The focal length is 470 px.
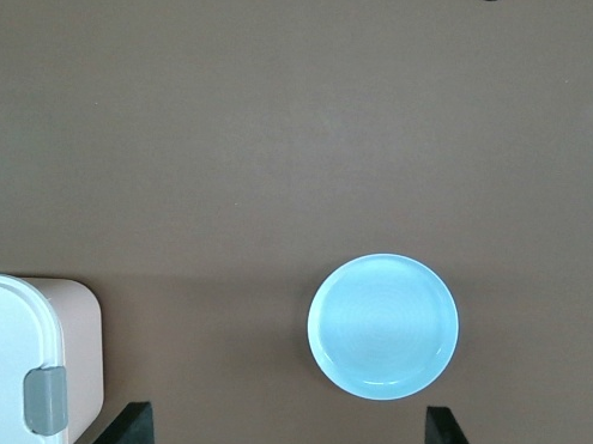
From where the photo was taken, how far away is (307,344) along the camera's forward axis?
58.6 cm

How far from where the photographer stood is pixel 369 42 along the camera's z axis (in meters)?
0.565

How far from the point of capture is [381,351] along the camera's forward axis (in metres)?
0.572

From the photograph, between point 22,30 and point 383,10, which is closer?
point 383,10

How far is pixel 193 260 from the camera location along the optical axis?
23.36 inches

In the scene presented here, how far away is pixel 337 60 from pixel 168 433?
20.68 inches

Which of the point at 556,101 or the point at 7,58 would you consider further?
the point at 7,58

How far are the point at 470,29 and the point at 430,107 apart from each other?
10.3cm

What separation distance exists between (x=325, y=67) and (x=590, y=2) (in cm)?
32.4

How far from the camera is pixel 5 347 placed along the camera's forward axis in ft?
1.480

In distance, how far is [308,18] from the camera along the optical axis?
0.570 metres

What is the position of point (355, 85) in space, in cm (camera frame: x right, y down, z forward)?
(7.2, -16.5, 56.8)

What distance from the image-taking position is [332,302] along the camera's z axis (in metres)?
0.575

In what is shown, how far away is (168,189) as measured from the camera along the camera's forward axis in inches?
23.32

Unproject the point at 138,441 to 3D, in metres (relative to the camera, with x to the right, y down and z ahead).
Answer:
(-0.047, 0.066, 0.138)

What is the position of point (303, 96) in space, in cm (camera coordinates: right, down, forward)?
(1.0, -15.2, 57.4)

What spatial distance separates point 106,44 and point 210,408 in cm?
47.7

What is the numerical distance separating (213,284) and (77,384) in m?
0.187

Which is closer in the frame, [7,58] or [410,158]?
[410,158]

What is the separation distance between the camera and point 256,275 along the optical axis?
0.588 meters

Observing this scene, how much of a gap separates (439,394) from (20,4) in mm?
712
